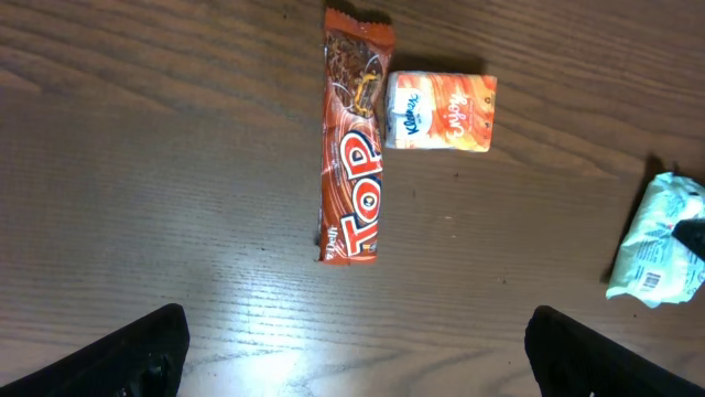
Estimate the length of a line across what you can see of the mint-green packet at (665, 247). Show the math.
True span ≈ 12.6 cm
Opposite edges: (649, 305), (686, 177)
Span in the image = √((686 − 649)² + (305 − 177)²) = 133 px
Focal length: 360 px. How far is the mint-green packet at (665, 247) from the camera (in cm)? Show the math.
Depth = focal length × true span ÷ span in the image = 360 × 12.6 ÷ 133 = 34.1 cm
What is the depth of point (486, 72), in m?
0.273
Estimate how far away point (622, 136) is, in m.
0.312
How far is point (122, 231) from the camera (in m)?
0.250
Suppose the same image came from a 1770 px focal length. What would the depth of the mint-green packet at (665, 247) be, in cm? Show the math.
Depth = focal length × true span ÷ span in the image = 1770 × 12.6 ÷ 133 = 167.7 cm
